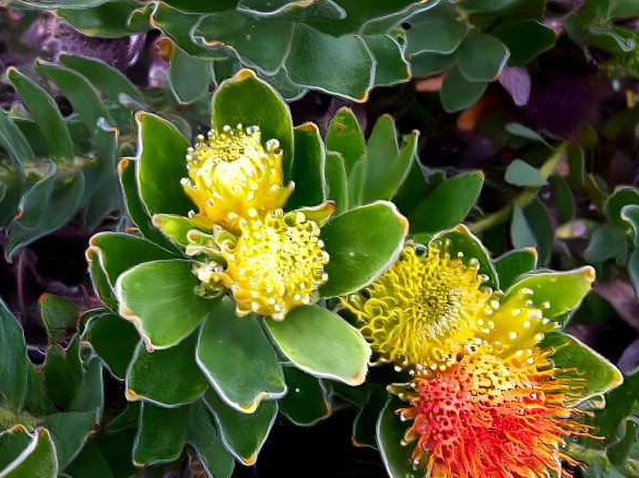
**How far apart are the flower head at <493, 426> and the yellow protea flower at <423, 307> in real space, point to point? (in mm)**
36 mm.

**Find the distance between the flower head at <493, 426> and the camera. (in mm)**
325 mm.

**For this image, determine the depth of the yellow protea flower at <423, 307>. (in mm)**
343 mm.

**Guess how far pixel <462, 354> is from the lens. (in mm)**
337 mm.

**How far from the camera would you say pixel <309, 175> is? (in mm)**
327 mm.

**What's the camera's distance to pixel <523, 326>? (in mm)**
340 mm.

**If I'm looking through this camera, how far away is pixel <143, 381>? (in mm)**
316 mm.

